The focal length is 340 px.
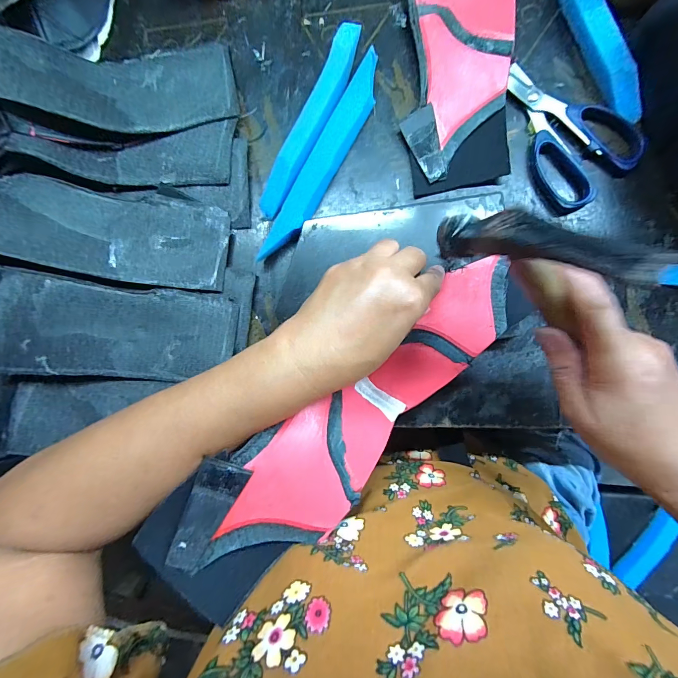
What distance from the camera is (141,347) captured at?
1.062 ft

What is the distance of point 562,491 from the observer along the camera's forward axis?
40.1 cm

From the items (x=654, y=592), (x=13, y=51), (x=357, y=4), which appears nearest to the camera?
(x=13, y=51)

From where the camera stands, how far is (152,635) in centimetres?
20.3

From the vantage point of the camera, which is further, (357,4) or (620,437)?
(357,4)

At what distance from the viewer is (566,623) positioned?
0.543 feet

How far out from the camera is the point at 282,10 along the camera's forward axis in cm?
34.1

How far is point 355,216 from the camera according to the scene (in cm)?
30.7

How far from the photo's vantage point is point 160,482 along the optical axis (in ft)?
0.690

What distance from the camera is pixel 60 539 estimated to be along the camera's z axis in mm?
193

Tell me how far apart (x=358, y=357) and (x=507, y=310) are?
156 millimetres

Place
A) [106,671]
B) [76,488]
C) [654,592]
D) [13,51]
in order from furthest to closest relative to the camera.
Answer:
1. [654,592]
2. [13,51]
3. [76,488]
4. [106,671]

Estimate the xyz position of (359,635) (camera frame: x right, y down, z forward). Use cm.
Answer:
(1.0, 15.0, 17.0)

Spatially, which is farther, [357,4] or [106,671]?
[357,4]

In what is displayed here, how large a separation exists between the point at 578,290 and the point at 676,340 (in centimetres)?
20.1

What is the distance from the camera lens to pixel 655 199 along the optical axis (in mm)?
305

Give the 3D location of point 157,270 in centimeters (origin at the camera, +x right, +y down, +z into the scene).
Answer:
(-17.3, -6.5, 31.9)

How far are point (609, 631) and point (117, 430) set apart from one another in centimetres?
28.5

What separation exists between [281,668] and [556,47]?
0.516 meters

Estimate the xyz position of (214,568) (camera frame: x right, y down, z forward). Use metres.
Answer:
(-0.078, 0.144, 0.210)

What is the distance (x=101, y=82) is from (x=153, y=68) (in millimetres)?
50

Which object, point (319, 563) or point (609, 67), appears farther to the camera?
point (609, 67)

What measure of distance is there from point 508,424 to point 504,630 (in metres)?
0.176
